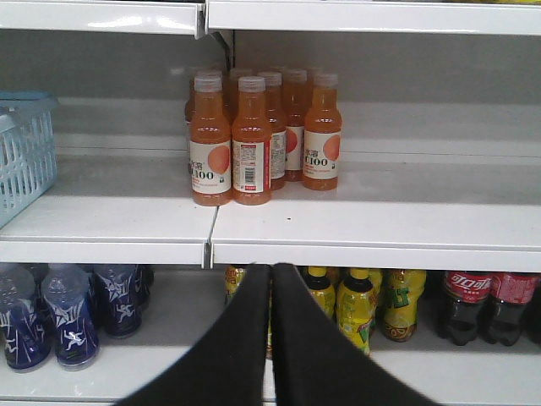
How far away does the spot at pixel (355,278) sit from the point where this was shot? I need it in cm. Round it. 69 centimetres
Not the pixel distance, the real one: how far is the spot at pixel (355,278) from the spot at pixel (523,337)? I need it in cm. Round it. 42 centimetres
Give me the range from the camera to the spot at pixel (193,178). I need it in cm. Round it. 67 centimetres
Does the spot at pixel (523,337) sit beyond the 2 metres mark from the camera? nope
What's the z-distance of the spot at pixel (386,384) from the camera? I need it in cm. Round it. 6 centimetres
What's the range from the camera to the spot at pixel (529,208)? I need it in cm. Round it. 69 centimetres
